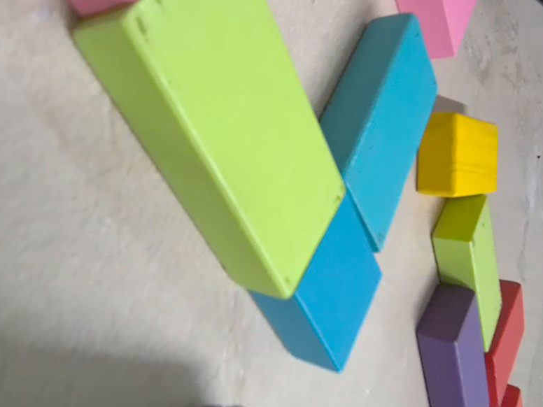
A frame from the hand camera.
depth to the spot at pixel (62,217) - 65mm.
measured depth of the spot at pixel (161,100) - 65mm.
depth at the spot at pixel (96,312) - 71mm.
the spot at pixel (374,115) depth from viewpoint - 117mm.
